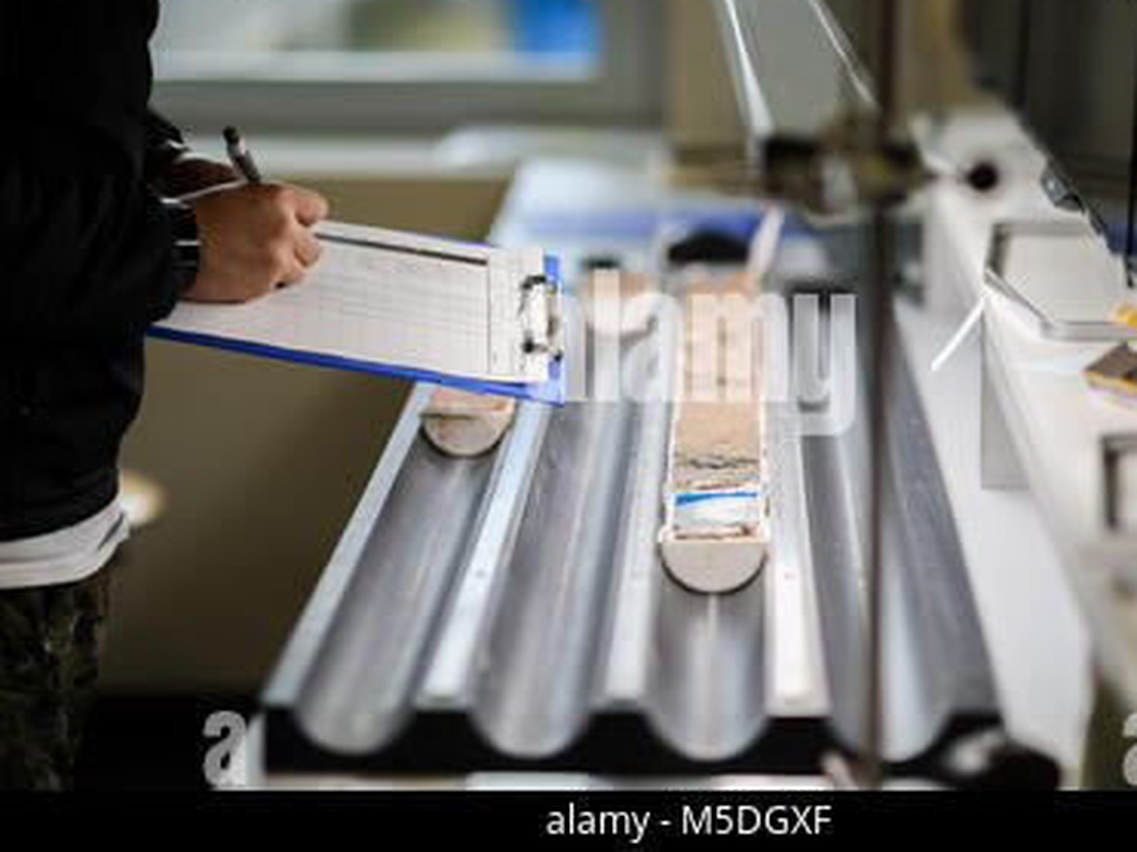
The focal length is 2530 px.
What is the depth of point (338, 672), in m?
1.552
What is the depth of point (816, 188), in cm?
144.6
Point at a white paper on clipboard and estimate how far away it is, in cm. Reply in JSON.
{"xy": [399, 311], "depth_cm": 178.1}
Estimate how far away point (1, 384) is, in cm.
170.5
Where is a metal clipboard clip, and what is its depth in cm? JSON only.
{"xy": [540, 317], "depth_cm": 182.1}
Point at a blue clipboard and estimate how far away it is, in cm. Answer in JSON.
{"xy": [326, 360], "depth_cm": 172.6}
